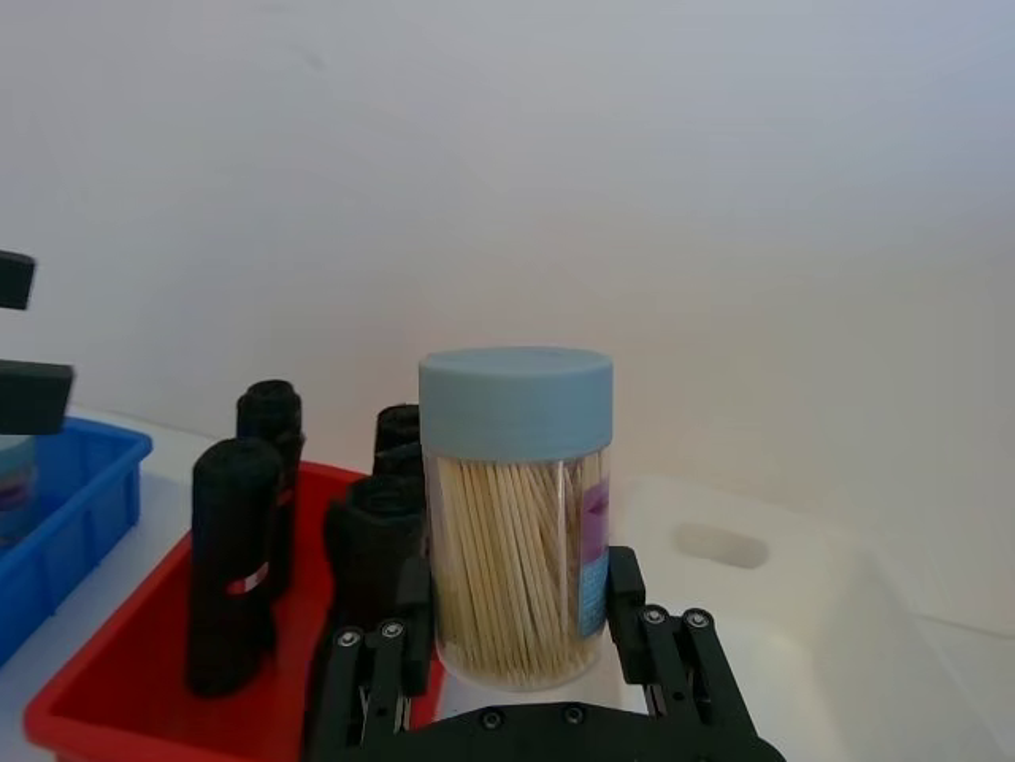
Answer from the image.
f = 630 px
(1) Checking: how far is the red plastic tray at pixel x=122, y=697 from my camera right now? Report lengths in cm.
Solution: 32.7 cm
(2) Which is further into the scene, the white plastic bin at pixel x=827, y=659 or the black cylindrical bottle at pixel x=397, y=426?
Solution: the white plastic bin
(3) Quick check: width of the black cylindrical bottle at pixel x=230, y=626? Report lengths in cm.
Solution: 3.8 cm
